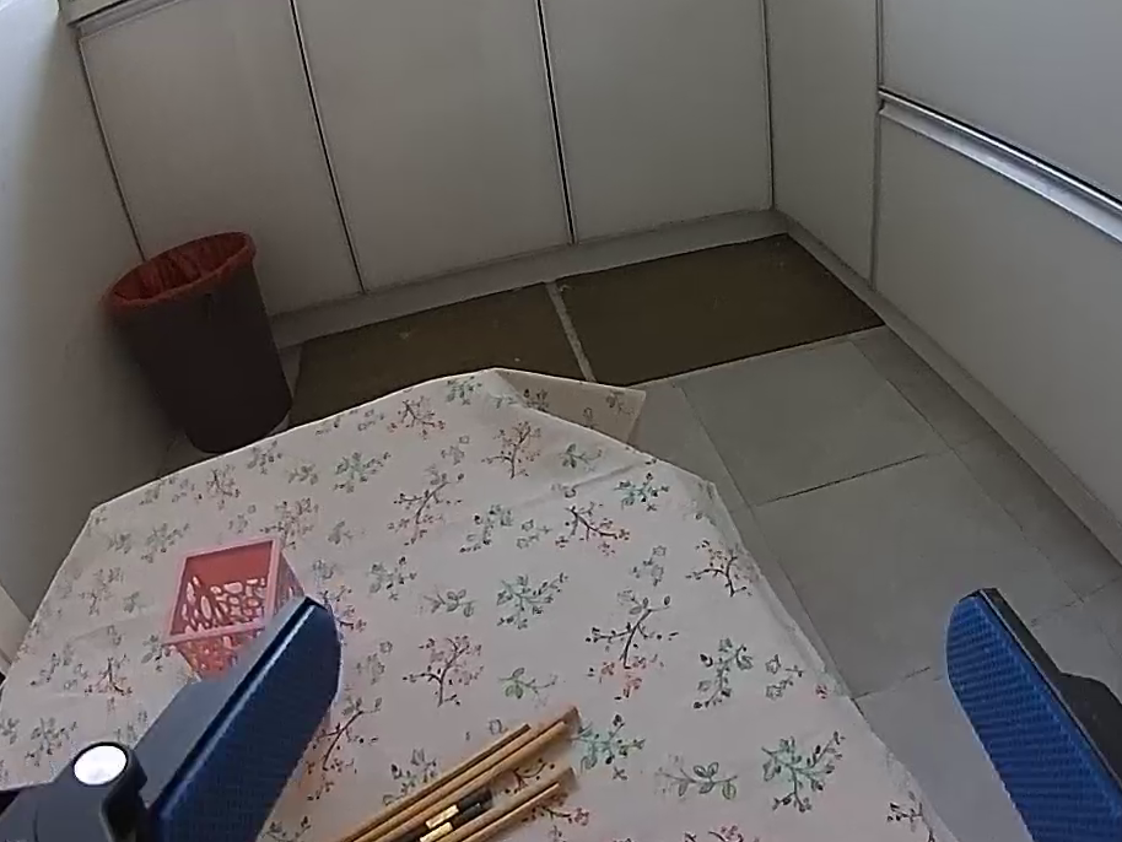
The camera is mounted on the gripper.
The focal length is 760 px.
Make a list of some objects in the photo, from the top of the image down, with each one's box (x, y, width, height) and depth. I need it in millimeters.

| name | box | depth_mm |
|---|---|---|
| brown trash can | [104, 232, 187, 221] | 976 |
| brown floor mat | [560, 236, 320, 148] | 1314 |
| brown floor mat | [292, 285, 289, 137] | 1326 |
| pink plastic basket | [164, 539, 139, 140] | 431 |

